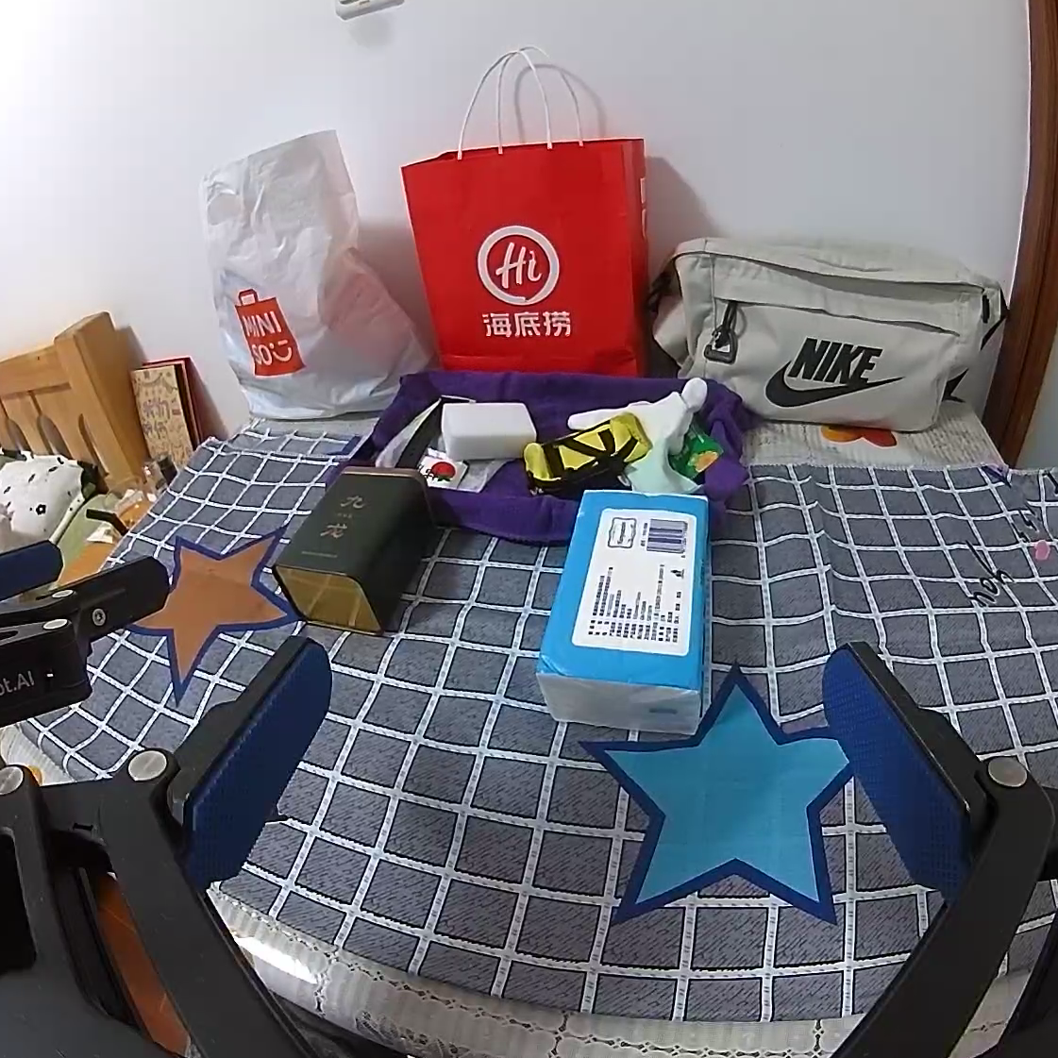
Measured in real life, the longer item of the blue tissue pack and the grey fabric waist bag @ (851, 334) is the grey fabric waist bag.
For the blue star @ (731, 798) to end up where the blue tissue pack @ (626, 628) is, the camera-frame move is 0.057 meters left, 0.092 meters up and 0.042 meters forward.
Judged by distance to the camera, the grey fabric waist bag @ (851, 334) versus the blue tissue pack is farther.
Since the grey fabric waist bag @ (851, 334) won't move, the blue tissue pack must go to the right in the image to meet it.
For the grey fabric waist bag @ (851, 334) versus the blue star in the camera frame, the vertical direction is up.
